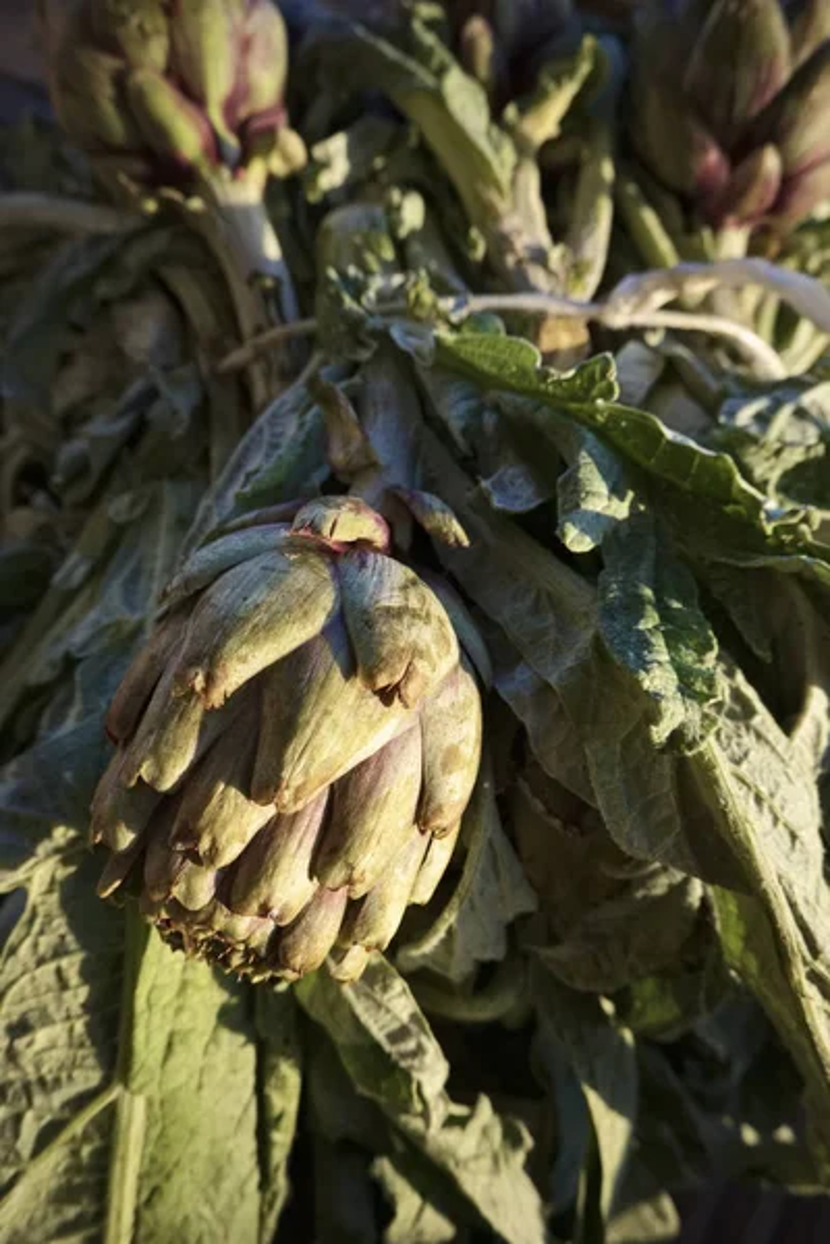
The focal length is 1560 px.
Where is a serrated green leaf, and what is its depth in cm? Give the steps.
Pixel: (615, 426)
Edges: (436, 334), (801, 533)
Size in the image = sqrt((801 - 436)**2 + (533 - 334)**2) = 416 px
Real size ~ 9.4 cm
Depth = focal length * real size / size in the image = 1560 * 9.4 / 416 = 35.2 cm
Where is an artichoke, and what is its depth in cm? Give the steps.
Pixel: (291, 747)
Edges: (241, 971), (345, 498)
Size in the image = sqrt((345 - 241)**2 + (971 - 498)**2) = 484 px
Real size ~ 10.0 cm
Depth = focal length * real size / size in the image = 1560 * 10.0 / 484 = 32.2 cm
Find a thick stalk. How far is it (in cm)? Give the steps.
Pixel: (252, 235)
Edges: (225, 177), (293, 318)
Size in the image = sqrt((293 - 225)**2 + (318 - 177)**2) = 157 px
Real size ~ 4.5 cm
Depth = focal length * real size / size in the image = 1560 * 4.5 / 157 = 44.7 cm
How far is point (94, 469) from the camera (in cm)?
45.4
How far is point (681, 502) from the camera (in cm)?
35.9
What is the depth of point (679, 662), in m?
0.33
